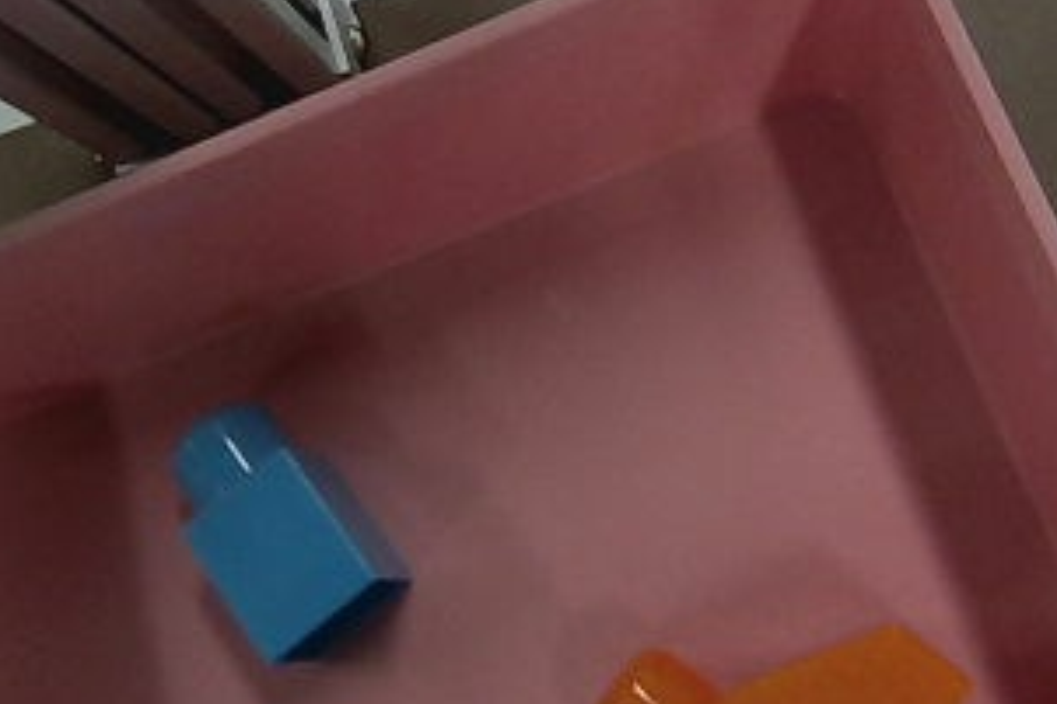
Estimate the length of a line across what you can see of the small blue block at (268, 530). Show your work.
Real size ≈ 3.7 cm
Edges: (206, 577), (338, 478)
Apparent size = sqrt((338 - 206)^2 + (577 - 478)^2) = 165 px
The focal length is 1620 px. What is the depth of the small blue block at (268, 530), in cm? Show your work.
Depth = focal length * real size / apparent size = 1620 * 3.7 / 165 = 36.3 cm
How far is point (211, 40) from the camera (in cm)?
35.6
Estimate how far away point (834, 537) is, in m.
0.369
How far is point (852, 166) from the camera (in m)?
0.390
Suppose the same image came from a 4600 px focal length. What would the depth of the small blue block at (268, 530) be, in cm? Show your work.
Depth = focal length * real size / apparent size = 4600 * 3.7 / 165 = 103.2 cm
